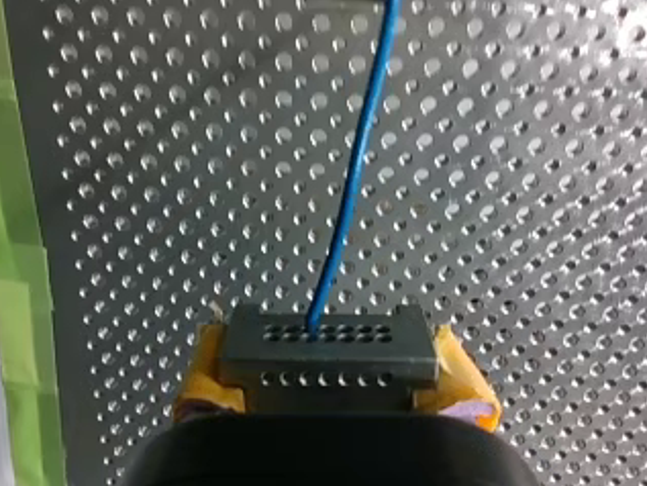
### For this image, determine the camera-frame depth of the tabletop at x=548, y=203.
35.3 cm

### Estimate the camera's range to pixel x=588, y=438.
41.0 cm

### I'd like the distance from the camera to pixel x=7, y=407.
44.3 cm

